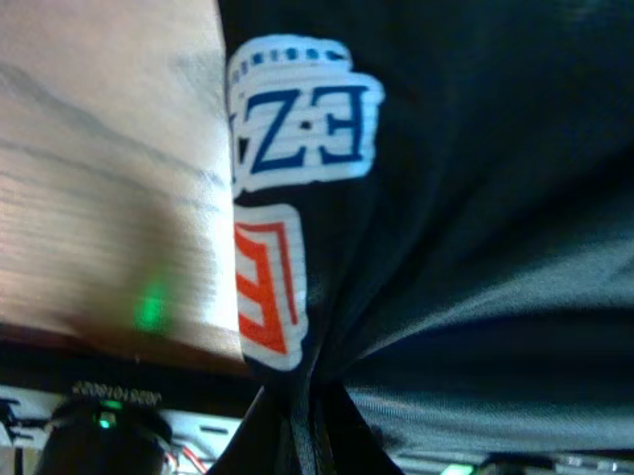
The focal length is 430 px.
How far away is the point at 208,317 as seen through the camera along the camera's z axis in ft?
0.720

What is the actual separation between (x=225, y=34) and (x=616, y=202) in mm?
157

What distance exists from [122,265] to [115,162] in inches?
2.19

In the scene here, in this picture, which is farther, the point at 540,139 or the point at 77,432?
the point at 77,432

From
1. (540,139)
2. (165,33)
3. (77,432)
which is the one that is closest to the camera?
(165,33)

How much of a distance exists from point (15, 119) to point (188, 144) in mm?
63

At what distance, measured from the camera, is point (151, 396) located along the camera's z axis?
22.7 cm

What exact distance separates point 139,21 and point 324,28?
5.8 cm

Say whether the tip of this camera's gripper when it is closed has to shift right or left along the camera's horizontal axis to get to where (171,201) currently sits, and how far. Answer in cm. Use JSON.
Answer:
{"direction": "left", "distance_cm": 5.6}

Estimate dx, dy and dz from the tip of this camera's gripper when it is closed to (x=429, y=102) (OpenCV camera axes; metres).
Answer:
(0.044, -0.082, 0.058)

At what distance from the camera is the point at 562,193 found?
0.170 m

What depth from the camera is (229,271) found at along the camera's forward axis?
19.9cm

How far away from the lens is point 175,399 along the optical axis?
0.229 meters

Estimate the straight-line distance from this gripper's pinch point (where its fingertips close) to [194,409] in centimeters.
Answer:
15.8

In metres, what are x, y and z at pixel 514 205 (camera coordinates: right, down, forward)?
(0.078, -0.013, 0.172)

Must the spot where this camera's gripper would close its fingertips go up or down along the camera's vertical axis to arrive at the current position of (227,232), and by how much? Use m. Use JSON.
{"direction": "up", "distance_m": 0.036}

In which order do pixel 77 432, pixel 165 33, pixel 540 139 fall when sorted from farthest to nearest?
1. pixel 77 432
2. pixel 540 139
3. pixel 165 33

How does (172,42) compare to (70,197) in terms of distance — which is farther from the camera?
(70,197)

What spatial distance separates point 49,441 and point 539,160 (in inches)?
10.53

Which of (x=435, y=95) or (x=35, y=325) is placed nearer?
(x=435, y=95)

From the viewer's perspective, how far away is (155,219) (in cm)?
18.0

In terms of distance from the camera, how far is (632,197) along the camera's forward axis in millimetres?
167

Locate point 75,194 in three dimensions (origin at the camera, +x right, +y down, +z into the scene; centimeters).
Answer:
(-9.9, -1.8, 17.2)

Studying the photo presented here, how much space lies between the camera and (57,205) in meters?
0.175

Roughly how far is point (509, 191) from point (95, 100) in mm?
157

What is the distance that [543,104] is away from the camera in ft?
0.508

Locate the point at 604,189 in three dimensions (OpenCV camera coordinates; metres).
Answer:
(0.111, -0.019, 0.169)
